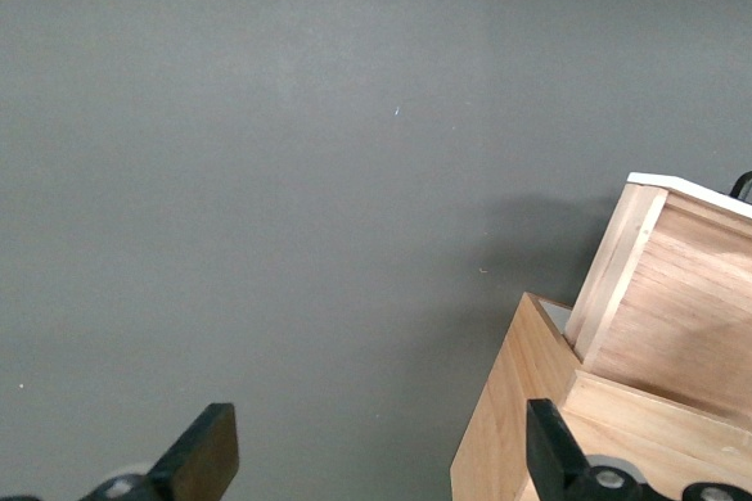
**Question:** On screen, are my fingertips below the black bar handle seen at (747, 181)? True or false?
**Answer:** true

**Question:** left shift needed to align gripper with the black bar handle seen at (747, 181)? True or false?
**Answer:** false

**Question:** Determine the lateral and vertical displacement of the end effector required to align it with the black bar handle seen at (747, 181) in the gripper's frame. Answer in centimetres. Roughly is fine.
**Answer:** 28 cm to the right and 9 cm up

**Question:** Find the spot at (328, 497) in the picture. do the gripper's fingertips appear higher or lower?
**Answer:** higher

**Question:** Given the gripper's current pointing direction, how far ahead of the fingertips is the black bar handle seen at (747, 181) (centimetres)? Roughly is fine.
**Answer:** 25 cm

